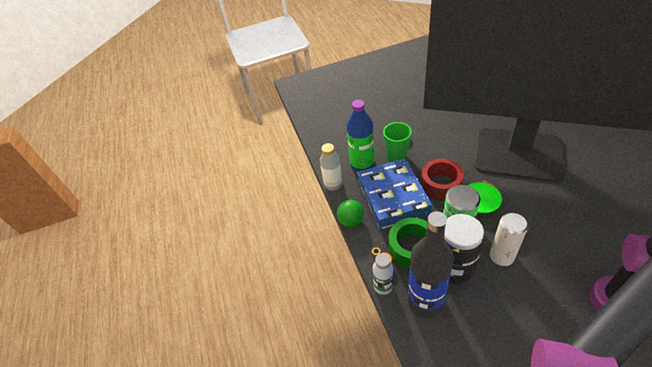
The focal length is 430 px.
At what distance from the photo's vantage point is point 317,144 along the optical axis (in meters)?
1.27

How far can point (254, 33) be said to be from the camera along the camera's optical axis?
2640 millimetres

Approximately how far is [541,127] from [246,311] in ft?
4.67

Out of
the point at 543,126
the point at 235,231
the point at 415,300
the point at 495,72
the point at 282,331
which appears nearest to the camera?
the point at 415,300

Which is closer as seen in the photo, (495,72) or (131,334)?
(495,72)

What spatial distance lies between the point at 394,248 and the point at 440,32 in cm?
49.5

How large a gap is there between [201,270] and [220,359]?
1.532 feet

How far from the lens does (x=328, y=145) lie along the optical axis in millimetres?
1068

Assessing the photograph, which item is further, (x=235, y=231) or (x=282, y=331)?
(x=235, y=231)

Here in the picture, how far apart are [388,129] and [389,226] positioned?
272 mm

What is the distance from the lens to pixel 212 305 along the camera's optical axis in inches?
77.80

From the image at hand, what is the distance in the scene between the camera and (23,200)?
2.24m

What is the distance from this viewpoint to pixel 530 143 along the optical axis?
1.12 meters

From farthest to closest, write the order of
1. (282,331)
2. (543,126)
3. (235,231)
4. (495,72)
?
(235,231) → (282,331) → (543,126) → (495,72)

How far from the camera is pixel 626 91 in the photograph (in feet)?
3.06

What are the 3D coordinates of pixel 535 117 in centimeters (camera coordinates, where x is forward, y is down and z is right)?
(104.9, -16.2, 51.5)

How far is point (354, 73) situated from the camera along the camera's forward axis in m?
1.49

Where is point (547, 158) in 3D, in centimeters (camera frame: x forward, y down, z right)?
(112.4, -6.6, 58.5)

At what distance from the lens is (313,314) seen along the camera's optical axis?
189.0 cm

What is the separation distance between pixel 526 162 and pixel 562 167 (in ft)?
0.28

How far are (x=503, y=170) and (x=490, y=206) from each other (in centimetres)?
12.4

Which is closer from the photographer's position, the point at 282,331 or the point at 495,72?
the point at 495,72

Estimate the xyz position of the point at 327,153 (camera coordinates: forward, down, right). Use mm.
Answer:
(1056, -75, 5)
